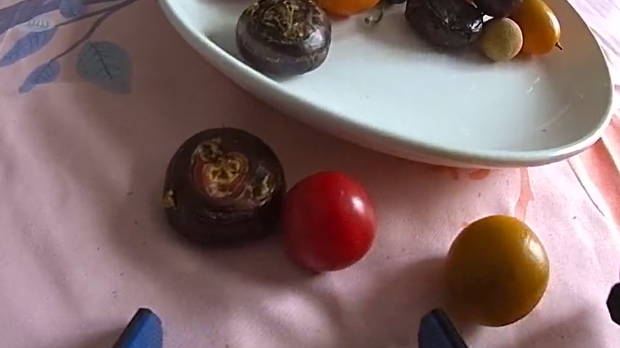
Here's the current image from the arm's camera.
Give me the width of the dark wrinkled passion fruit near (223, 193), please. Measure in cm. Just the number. 3.9
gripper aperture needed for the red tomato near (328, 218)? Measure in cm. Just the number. 2.8
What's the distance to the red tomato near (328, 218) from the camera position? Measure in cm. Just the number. 11.9
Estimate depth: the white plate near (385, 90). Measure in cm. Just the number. 17.4
